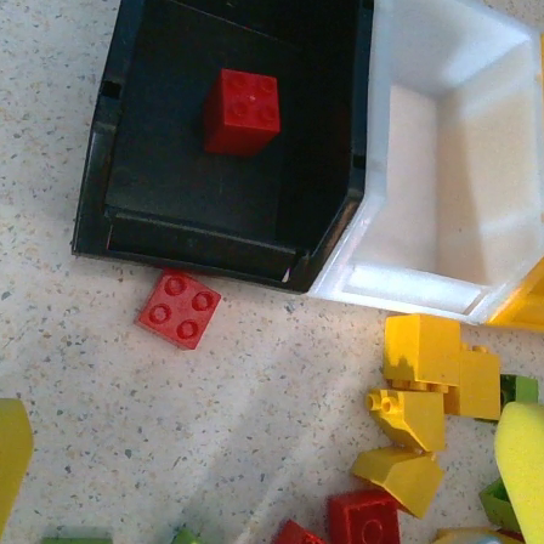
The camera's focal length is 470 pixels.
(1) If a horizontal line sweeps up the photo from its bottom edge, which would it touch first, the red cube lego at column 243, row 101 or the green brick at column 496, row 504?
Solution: The green brick.
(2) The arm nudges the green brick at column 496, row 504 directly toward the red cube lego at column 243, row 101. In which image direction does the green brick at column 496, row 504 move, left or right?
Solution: Left.
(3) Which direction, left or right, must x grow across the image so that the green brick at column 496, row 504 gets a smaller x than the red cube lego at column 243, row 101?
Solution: Left.
